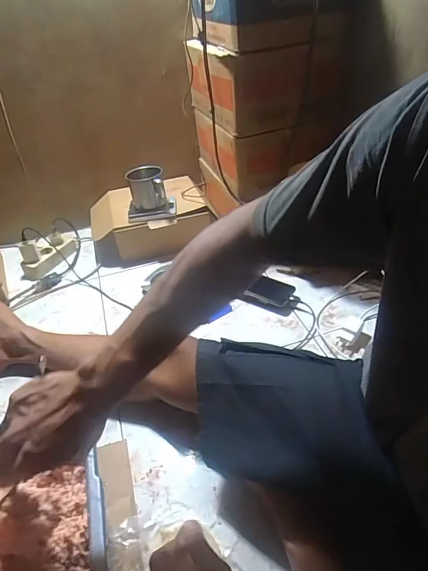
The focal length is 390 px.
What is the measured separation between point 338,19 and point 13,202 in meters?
0.950

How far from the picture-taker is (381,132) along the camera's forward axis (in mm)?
261

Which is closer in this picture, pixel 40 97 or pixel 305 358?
pixel 305 358

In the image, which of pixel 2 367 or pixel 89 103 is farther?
pixel 89 103

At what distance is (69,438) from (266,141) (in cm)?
73.7

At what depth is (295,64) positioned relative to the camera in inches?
30.95

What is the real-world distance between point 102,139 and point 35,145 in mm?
202

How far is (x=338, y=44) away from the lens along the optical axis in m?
0.807

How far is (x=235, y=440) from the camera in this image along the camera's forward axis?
1.709 ft

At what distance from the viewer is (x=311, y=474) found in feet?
1.545

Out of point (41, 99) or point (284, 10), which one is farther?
point (41, 99)

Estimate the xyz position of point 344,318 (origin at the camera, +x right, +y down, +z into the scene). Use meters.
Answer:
(0.271, 0.069, 0.801)

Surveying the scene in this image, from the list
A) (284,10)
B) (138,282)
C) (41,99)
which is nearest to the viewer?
(284,10)

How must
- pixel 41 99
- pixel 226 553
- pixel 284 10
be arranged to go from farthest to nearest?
1. pixel 41 99
2. pixel 284 10
3. pixel 226 553

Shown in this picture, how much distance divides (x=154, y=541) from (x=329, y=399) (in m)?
0.306

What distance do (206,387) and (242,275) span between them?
23.3 centimetres

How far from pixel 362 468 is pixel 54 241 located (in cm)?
93.8

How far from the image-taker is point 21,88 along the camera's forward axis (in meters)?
1.010

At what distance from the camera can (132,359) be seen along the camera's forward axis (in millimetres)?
382

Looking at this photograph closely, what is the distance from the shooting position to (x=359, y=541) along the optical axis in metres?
0.409

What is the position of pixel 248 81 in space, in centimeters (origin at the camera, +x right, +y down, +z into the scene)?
(7.1, -42.2, 80.1)

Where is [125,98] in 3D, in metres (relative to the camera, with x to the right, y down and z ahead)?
(-0.260, -0.550, 1.137)

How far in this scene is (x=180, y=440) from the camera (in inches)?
24.55
